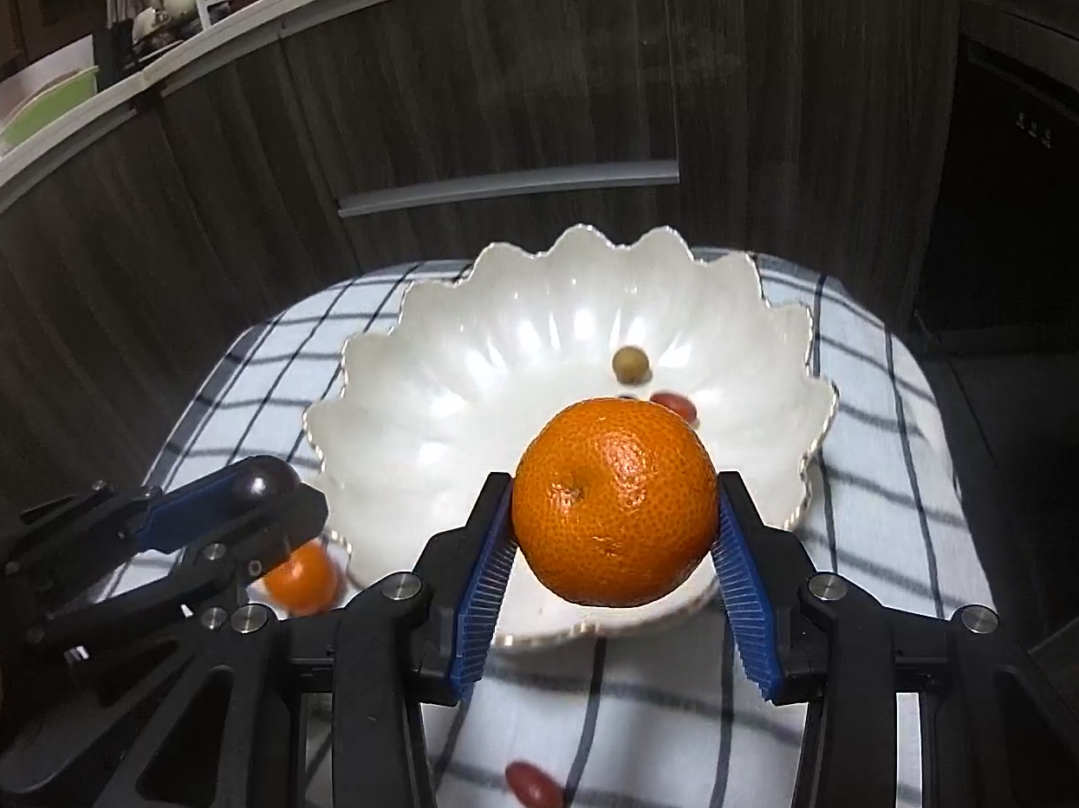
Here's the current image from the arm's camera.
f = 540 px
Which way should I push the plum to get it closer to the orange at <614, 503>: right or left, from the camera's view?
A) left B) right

B

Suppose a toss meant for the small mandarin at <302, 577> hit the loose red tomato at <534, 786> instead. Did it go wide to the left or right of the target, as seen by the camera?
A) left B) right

B

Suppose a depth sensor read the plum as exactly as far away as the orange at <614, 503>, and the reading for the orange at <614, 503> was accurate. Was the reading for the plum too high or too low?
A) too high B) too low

B

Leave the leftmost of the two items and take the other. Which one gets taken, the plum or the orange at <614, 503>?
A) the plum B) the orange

B

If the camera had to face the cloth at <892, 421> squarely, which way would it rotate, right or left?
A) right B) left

A

